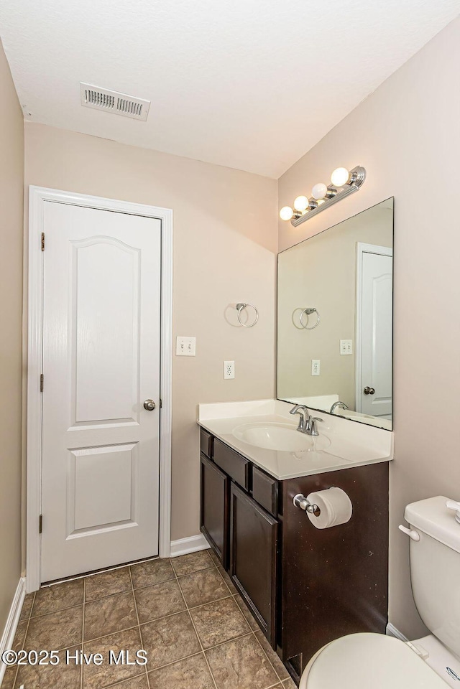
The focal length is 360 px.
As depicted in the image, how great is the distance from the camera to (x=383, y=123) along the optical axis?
159 cm

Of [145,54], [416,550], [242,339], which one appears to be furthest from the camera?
[242,339]

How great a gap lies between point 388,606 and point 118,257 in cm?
213

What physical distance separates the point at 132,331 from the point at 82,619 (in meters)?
1.40

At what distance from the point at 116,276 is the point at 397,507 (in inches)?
70.0

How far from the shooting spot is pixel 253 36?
136 centimetres

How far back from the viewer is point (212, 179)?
2.26 meters

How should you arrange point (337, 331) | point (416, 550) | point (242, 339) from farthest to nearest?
point (242, 339) > point (337, 331) > point (416, 550)

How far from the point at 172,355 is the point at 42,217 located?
99cm

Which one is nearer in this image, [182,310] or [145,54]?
[145,54]

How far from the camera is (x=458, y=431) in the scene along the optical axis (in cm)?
127

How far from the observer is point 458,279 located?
1273 mm

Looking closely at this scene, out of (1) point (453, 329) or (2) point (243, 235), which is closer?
(1) point (453, 329)

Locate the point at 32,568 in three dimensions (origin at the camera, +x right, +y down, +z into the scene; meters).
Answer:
(-1.00, 1.14, 1.85)

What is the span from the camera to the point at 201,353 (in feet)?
7.24

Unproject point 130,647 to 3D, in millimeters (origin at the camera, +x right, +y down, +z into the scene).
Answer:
(-414, 1259, 1509)

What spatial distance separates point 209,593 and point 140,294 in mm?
1620

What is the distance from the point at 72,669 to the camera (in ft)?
4.62

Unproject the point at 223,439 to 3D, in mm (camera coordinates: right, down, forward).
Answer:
(-30, 473, 1802)

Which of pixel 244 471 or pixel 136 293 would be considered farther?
pixel 136 293

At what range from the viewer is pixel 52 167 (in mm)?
1898

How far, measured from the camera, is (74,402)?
196 cm

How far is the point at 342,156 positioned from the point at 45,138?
1532mm
